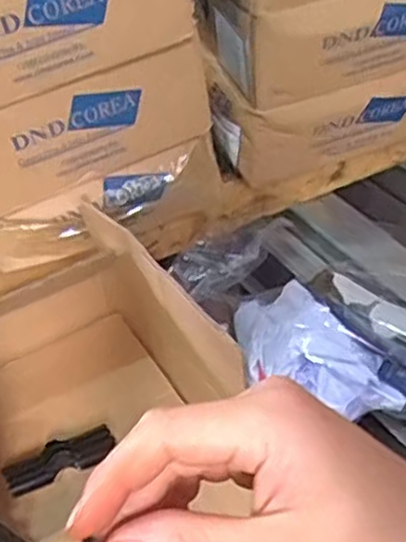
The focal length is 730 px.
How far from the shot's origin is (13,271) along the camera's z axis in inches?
35.34

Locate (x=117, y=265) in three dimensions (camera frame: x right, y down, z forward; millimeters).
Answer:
(-102, -7, 866)

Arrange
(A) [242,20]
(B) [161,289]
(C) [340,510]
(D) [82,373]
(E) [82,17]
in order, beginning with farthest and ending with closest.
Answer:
(D) [82,373]
(A) [242,20]
(B) [161,289]
(E) [82,17]
(C) [340,510]

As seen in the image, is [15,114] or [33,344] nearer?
[15,114]

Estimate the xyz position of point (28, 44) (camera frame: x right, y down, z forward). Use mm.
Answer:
(-166, -215, 683)

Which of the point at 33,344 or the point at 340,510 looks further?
the point at 33,344

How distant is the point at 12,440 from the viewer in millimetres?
876

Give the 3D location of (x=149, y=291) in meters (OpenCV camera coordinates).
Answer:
(-0.061, 0.023, 0.825)

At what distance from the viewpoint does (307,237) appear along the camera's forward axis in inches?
41.77

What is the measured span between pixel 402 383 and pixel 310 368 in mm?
114

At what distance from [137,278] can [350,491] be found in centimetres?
59.9

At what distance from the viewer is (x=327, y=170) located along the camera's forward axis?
1.060m

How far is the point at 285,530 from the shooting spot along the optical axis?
0.248m

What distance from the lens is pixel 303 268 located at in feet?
3.373

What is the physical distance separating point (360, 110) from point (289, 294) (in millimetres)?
254

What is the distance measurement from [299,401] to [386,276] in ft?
2.331

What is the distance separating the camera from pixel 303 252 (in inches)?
41.43

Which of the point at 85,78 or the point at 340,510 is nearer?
the point at 340,510

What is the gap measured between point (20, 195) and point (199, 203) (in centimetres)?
27.0

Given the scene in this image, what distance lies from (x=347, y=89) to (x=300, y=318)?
0.958 feet

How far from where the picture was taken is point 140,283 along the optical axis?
835 millimetres

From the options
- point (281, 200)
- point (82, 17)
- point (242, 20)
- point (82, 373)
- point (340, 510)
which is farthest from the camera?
point (281, 200)

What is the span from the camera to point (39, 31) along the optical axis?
68.0 cm
